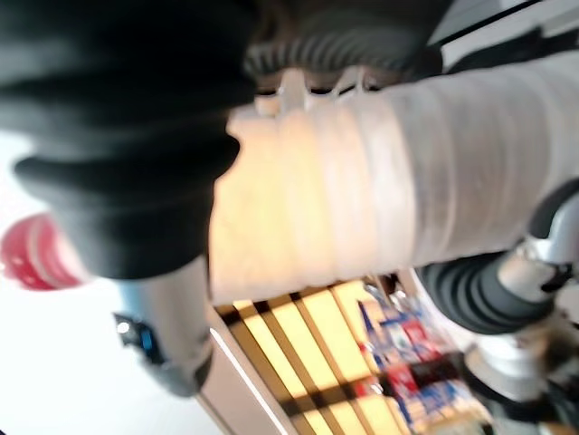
* **camera-to-point (x=453, y=237) distance:** 13 centimetres.
* **spatial distance point (x=406, y=310) to point (x=453, y=237):** 82 centimetres.
* **point (x=558, y=353) z distance from camera:** 22 centimetres.
* **camera-to-point (x=573, y=330) distance:** 22 centimetres.
* **point (x=406, y=310) distance from lens:** 86 centimetres.
* **distance from camera to point (x=537, y=249):** 14 centimetres.
